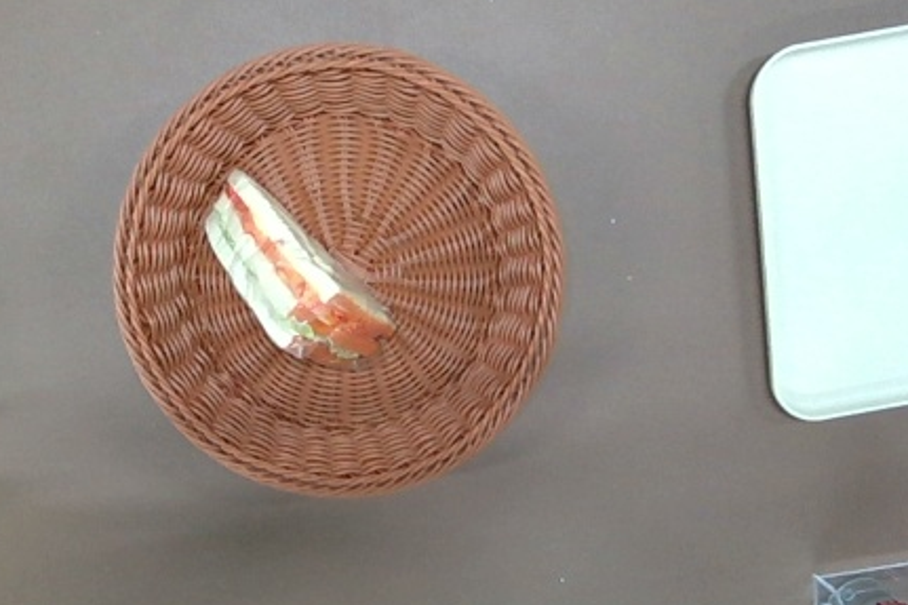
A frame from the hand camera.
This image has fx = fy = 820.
Which object would measure longer with a ruler, the basket seen at x=498, y=388 or the sandwich? -> The basket.
In the photo, is the sandwich further right or further left than the basket seen at x=498, y=388? -> Left.
Answer down or up: on screen, which way is the basket seen at x=498, y=388 from the sandwich? -> Down.
